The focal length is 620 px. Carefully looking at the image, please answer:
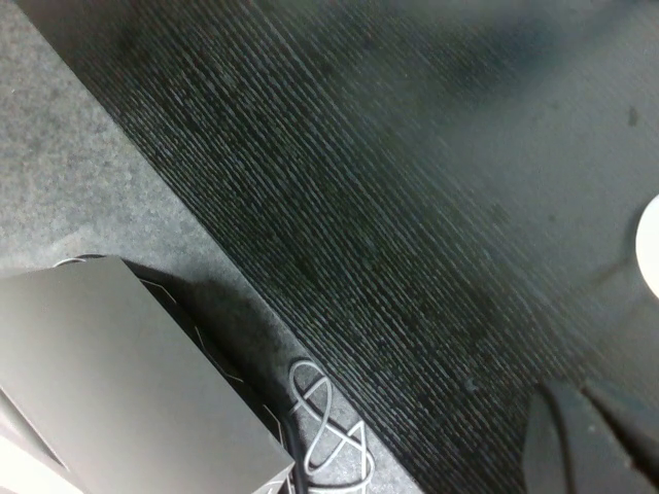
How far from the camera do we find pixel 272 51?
0.437 meters

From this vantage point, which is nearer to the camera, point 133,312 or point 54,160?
point 133,312

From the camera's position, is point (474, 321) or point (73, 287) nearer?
point (474, 321)

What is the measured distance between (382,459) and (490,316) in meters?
0.619

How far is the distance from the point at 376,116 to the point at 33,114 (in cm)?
92.5

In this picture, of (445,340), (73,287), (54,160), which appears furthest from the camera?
(54,160)

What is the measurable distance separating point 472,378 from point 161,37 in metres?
0.314

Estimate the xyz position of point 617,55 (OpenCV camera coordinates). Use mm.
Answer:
(206, -139, 436)

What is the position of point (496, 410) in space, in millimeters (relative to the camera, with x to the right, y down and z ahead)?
(112, 99, 397)

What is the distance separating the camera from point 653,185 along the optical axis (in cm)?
42.2

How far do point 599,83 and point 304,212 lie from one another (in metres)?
0.223

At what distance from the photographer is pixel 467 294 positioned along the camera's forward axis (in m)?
0.409

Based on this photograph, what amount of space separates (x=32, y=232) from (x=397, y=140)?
904 millimetres

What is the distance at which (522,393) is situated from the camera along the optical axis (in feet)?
1.310

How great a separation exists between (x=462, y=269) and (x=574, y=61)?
167 millimetres

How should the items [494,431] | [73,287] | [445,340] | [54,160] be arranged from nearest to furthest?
[494,431]
[445,340]
[73,287]
[54,160]

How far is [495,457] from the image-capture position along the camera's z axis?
84 millimetres

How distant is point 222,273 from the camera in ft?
3.553

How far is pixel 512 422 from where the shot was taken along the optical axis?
395mm

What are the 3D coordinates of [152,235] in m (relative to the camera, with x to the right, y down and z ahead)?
(-0.298, -0.035, 1.105)

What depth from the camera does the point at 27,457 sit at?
466 mm

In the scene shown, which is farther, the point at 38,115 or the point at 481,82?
the point at 38,115

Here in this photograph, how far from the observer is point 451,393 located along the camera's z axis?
10.5cm
